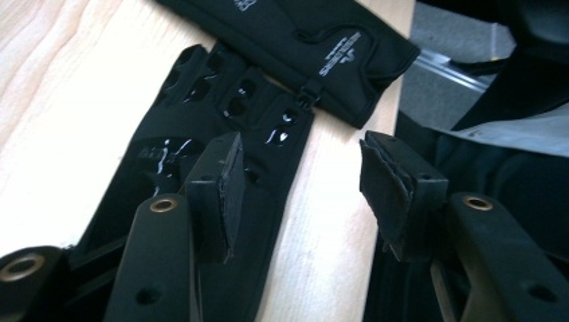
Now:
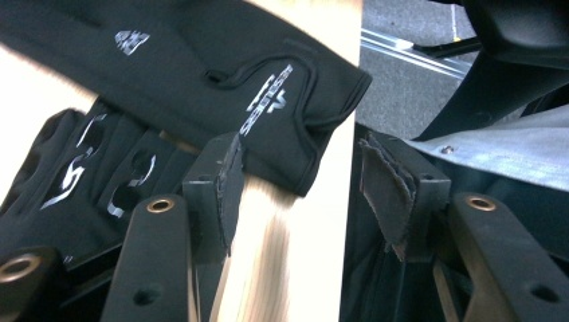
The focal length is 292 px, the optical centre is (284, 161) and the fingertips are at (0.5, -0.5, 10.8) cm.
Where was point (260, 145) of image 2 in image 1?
[333, 85]
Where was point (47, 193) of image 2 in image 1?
[187, 95]
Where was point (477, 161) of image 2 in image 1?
[501, 141]
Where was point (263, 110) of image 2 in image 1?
[337, 61]
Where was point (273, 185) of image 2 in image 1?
[337, 119]
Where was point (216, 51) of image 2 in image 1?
[304, 17]
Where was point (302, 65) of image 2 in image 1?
[367, 33]
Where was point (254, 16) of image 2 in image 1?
out of view
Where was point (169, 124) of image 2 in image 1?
[267, 62]
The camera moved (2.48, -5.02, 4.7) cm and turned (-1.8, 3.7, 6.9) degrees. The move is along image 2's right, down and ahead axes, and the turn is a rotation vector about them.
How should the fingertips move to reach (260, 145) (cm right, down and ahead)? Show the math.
Match in image 1: (333, 85)
Lens distortion: small
With the camera's turn undone = (333, 85) rotated by (1.8, -3.7, -6.9) degrees = (304, 72)
Disparity in y = 72 − 145 = -73 px
Pixels from centre = 72 − 161 = -89 px
Depth = (focal length × move down − pixels from centre × move ahead) ÷ disparity = (292 × (-5.02) − (-89) × 4.7) ÷ (-73) = (-1465.84 − (-418.3)) ÷ (-73) = -1047.54 ÷ (-73) = 14.3 cm
Right of the camera = (x − centre x) × depth ÷ focal length = (260 − 284) × 14.3 ÷ 292 = -1.2 cm
Down from the camera = (y − centre y) × depth ÷ focal length = (145 − 161) × 14.3 ÷ 292 = -0.8 cm
From the fingertips = (right, down, depth) − fingertips = (-1.2, -0.8, 14.3) − (0.5, -0.5, 10.8) = (-1.7, -0.3, 3.5) cm
Would closing now pinch that exact spot? no
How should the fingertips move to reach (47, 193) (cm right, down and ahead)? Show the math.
Match in image 1: (187, 95)
Lens distortion: small
With the camera's turn undone = (187, 95) rotated by (1.8, -3.7, -6.9) degrees = (157, 97)
Disparity in x = 157 − 47 = 110 px
Pixels from centre = 157 − 284 = -127 px
Depth = (focal length × move right − pixels from centre × move ahead) ÷ disparity = (292 × 2.48 − (-127) × 4.7) ÷ 110 = (724.16 − (-596.9)) ÷ 110 = 1321.06 ÷ 110 = 12.0 cm
Right of the camera ≈ -9.9 cm
Down from the camera ≈ 1.4 cm
From the fingertips = (right, down, depth) − fingertips = (-9.9, 1.4, 12.0) − (0.5, -0.5, 10.8) = (-10.4, 1.9, 1.2) cm
Would closing now pinch that exact spot? no
